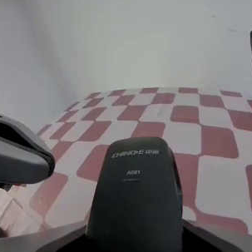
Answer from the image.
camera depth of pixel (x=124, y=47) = 92 centimeters.
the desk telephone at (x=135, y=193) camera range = 8 centimeters.
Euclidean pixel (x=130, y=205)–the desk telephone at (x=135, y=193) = 1 centimeter.
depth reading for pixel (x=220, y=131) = 21 centimeters.
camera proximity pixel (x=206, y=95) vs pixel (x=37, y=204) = Pixel (x=37, y=204).
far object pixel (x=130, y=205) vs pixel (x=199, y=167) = Pixel (x=199, y=167).
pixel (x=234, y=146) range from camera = 17 centimeters.
